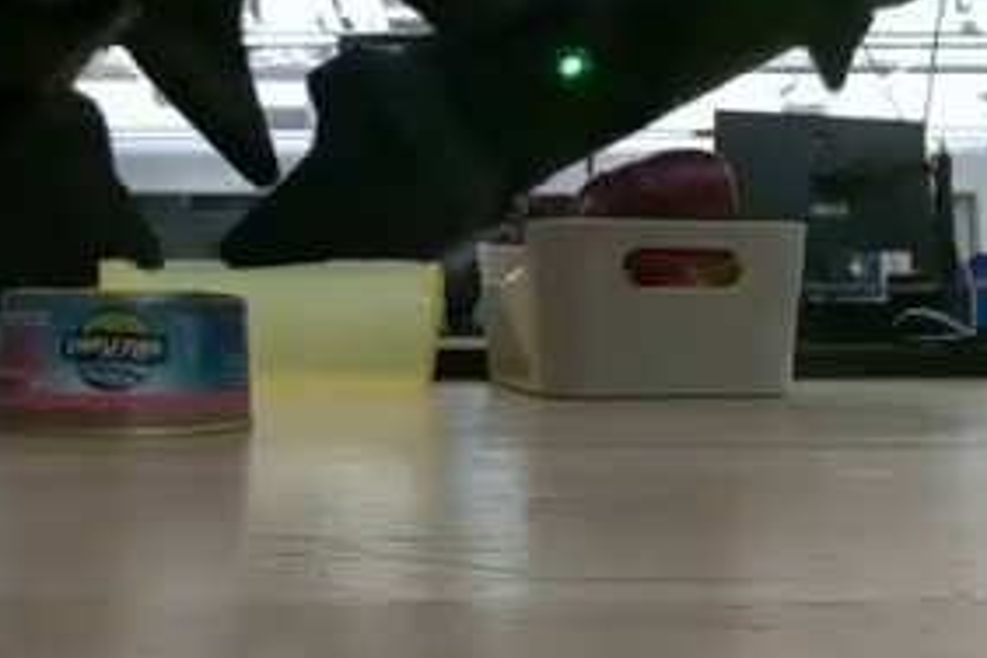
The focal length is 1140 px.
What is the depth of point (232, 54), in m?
0.403
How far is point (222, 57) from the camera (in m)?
0.402
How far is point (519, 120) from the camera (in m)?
0.370
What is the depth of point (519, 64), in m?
0.368
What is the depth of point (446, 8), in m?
0.372
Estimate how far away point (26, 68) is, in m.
0.416
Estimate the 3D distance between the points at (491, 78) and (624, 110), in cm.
4.4
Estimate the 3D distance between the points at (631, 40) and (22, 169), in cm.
23.5
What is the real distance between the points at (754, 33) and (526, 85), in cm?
7.3
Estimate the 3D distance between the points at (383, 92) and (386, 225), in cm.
3.7
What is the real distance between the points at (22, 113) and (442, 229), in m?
0.217
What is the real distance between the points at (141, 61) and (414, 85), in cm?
11.2
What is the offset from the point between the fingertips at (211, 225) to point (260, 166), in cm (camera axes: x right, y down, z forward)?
2.3, -2.2, -2.7
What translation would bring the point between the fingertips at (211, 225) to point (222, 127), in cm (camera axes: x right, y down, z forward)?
1.3, -3.4, -3.9
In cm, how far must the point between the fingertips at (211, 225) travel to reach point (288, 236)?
6.5
